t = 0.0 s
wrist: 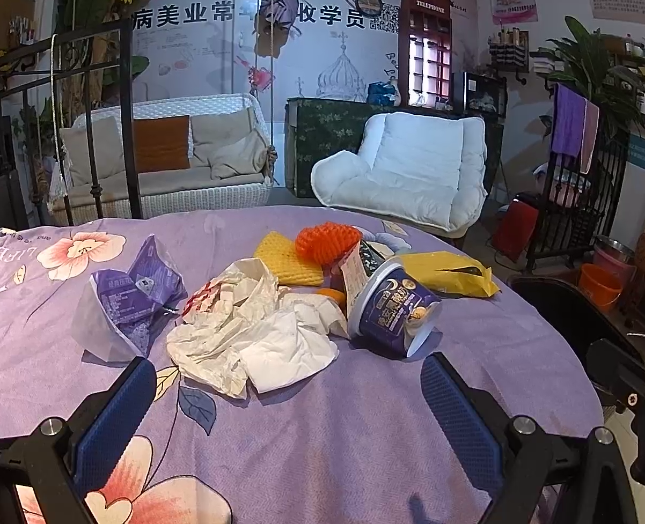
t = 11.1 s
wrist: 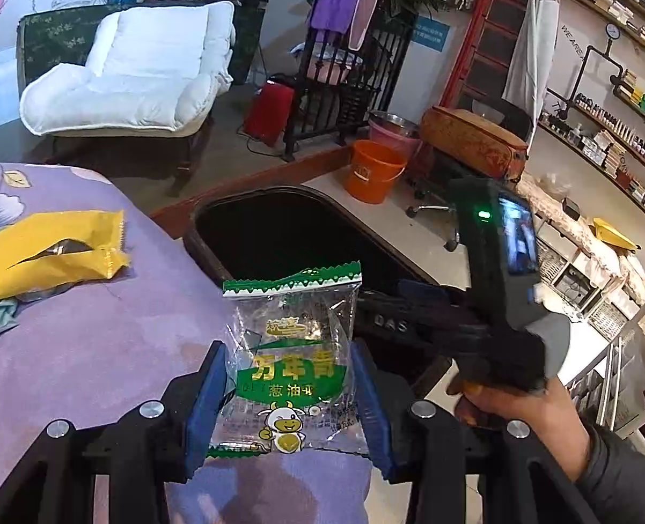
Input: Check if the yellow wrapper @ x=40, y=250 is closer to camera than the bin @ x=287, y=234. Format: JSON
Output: {"value": true}
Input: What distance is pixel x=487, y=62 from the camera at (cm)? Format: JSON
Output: {"value_cm": 147.9}
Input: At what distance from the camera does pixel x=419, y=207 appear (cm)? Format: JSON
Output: {"value_cm": 171.1}
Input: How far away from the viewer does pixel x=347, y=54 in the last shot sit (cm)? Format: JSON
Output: {"value_cm": 142.3}
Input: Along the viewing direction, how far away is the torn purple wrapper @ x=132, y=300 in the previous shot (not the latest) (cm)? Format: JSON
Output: {"value_cm": 26.9}
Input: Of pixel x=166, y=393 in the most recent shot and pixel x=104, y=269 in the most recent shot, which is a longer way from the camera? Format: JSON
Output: {"value": "pixel x=104, y=269 in the most recent shot"}
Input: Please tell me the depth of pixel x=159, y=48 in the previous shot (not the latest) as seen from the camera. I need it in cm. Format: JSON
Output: {"value_cm": 193.2}
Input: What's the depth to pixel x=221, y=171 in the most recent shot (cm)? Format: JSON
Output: {"value_cm": 132.7}
